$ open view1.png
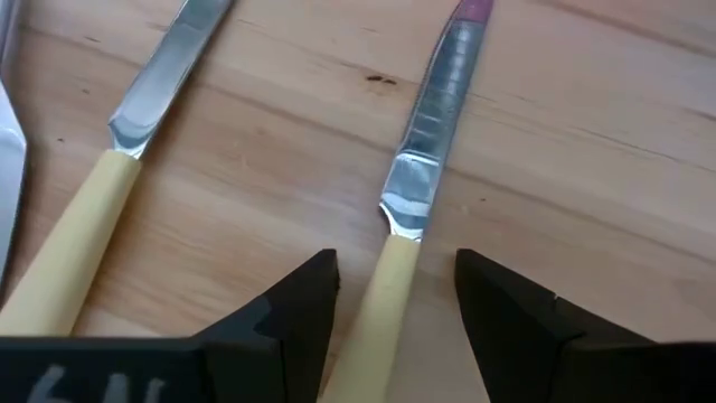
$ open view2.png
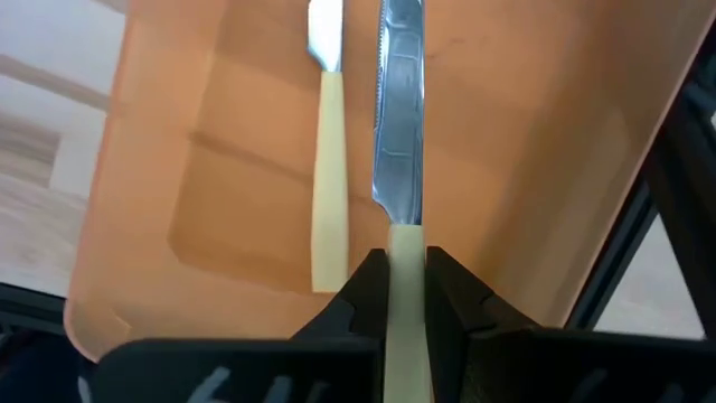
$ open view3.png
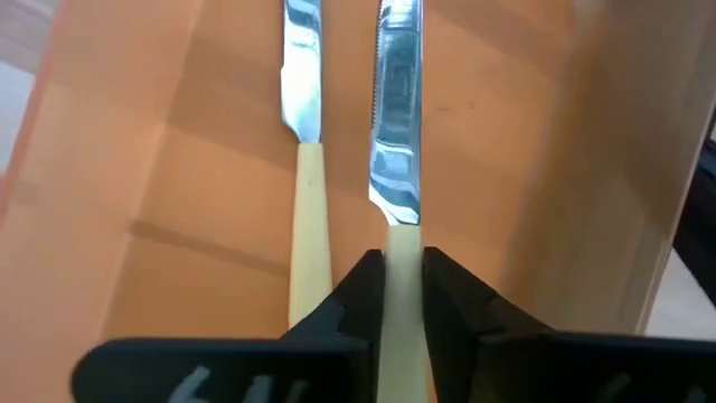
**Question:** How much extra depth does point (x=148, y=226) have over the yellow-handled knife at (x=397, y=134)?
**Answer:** Point (x=148, y=226) is farther by 2.9 cm.

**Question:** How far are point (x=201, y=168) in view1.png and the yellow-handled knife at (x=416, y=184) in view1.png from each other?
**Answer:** Best guess: 6.7 cm.

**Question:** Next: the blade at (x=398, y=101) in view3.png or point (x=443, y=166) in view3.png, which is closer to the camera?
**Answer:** Closer: the blade at (x=398, y=101) in view3.png

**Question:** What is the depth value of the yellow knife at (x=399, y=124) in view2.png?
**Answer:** Roughly 10.7 cm from the viewpoint.

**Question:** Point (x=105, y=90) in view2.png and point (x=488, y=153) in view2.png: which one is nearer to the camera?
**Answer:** point (x=105, y=90) in view2.png

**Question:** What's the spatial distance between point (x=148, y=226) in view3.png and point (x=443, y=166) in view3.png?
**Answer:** ~13.1 cm

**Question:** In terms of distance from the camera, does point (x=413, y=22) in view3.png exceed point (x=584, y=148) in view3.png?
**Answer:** Nope.

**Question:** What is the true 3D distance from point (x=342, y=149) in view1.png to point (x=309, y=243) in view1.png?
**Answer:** 3.1 cm

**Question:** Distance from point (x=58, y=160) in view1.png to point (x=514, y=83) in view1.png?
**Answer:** It's about 14.9 cm.

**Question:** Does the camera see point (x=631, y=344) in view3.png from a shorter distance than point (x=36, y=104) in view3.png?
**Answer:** Yep.

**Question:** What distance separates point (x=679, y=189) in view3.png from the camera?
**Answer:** About 13.1 cm from the camera.

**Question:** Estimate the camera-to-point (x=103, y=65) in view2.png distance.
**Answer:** Depth: 16.4 cm.

